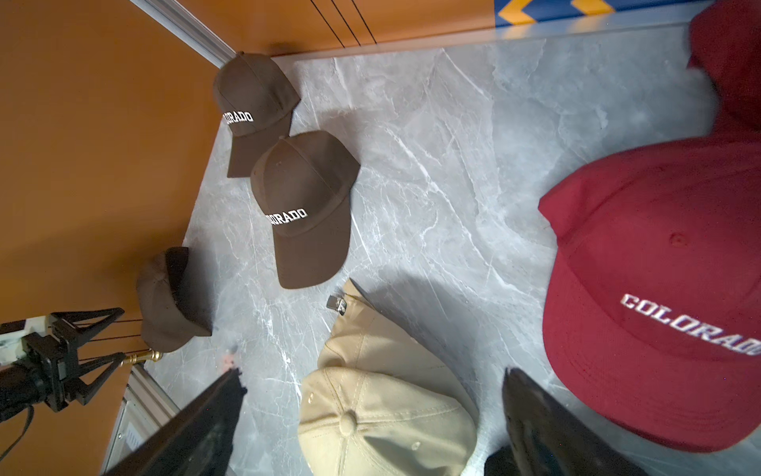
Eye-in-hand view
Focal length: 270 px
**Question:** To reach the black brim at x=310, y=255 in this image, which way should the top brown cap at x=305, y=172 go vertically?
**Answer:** down

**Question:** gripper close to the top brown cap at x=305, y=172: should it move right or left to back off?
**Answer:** right

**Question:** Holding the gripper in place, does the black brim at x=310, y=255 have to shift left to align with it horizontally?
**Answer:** no

